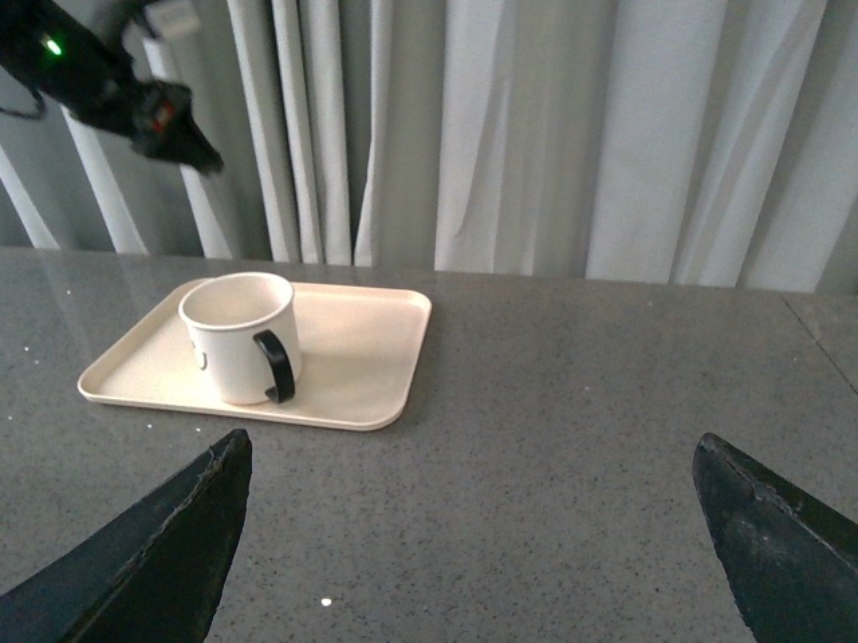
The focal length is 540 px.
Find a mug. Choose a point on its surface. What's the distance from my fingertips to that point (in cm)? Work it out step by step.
Where the fingertips would meet: pixel (471, 447), depth ≈ 10.0 cm
Mug: pixel (255, 327), depth ≈ 42.5 cm
Forward = object depth − fingertip depth = 42.5 − 10.0 = 32.5 cm
Right of the fingertips ≈ -14.7 cm
Down from the fingertips ≈ -2.3 cm
Total distance = √(forward² + right² + down²) = √(32.5² + (-14.7)² + (-2.3)²) = 35.7 cm
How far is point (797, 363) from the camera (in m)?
0.525
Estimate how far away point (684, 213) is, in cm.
60.1
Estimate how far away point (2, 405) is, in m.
0.479
